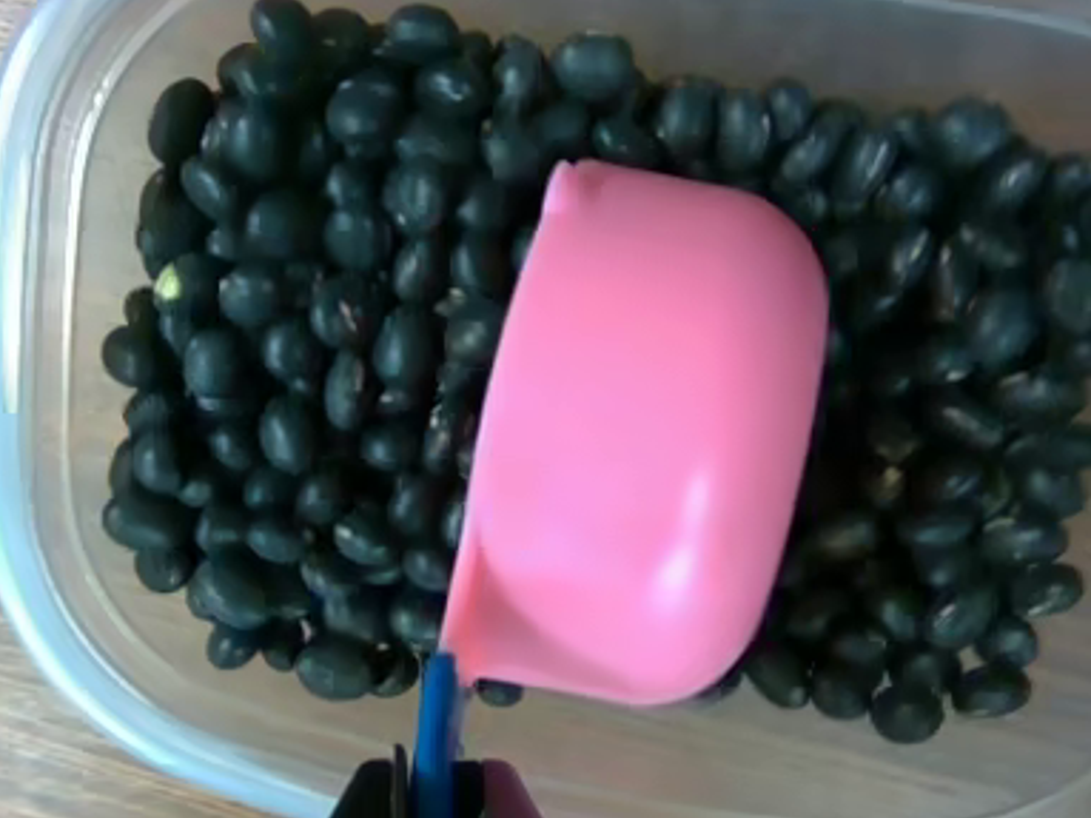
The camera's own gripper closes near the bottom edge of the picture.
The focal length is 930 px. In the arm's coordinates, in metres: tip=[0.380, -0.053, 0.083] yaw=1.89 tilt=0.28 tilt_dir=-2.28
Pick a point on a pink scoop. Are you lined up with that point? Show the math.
Pink scoop: pixel (648, 443)
Spot straight below the gripper: (509, 553)
Error right in the image ~ 0.022 m
Error up in the image ~ 0.034 m
Image right, in the arm's axes = (cos(yaw), sin(yaw)) = (cos(1.89), sin(1.89)) = (-0.314, 0.949)
Image up, in the arm's axes = (-sin(yaw), cos(yaw)) = (-0.949, -0.314)
Move = error right * image right + error up * image up = 0.022 * (-0.314, 0.949) + 0.034 * (-0.949, -0.314) = (-0.039, 0.010) m
Goal = tip + move = (0.380, -0.053) + (-0.039, 0.010) = (0.341, -0.043) m
Length of the move = sqrt((-0.039)**2 + 0.010**2) = 0.040 m
Lined up (within 0.02 m)? 0.040 >= 0.02, so no
